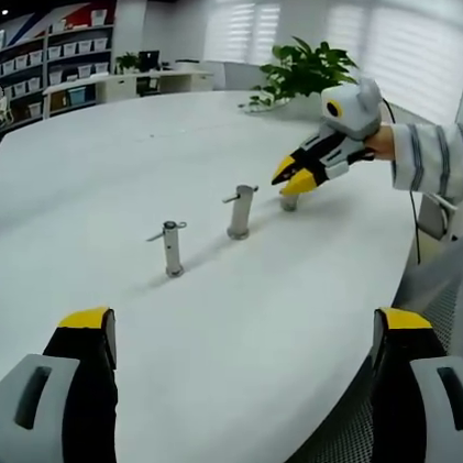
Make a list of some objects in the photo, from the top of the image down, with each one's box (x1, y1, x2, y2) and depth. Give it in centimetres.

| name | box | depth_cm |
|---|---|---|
| green potted plant | [240, 36, 356, 110] | 78.2 |
| black monitor | [139, 51, 159, 73] | 285.0 |
| green potted plant | [117, 53, 140, 74] | 247.7 |

